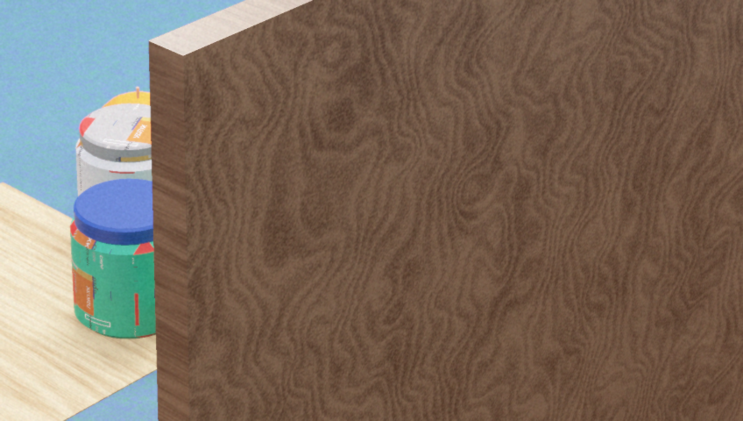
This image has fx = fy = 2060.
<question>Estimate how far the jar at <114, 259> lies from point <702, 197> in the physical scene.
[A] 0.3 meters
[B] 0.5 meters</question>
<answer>B</answer>
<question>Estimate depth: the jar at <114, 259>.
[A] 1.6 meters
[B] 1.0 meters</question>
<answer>A</answer>
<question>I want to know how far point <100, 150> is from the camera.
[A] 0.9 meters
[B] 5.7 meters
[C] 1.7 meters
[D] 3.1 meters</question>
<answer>C</answer>
